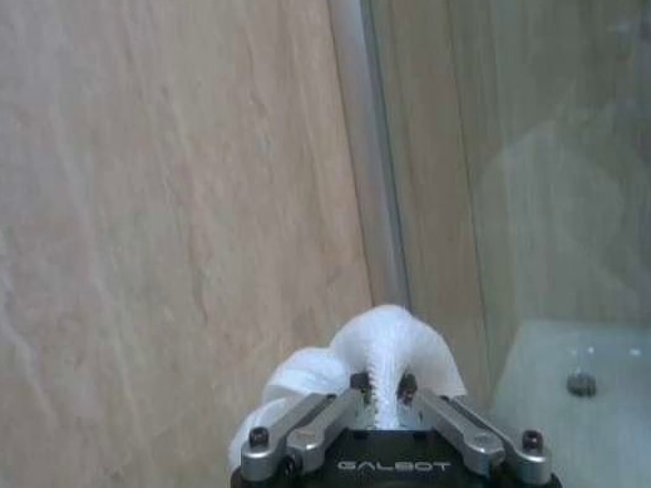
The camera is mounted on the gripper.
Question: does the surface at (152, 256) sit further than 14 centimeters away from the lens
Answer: Yep

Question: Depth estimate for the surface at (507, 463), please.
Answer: 12.4 centimeters

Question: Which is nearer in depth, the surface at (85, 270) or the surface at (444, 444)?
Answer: The surface at (444, 444)

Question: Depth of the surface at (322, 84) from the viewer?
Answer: 45.4 centimeters

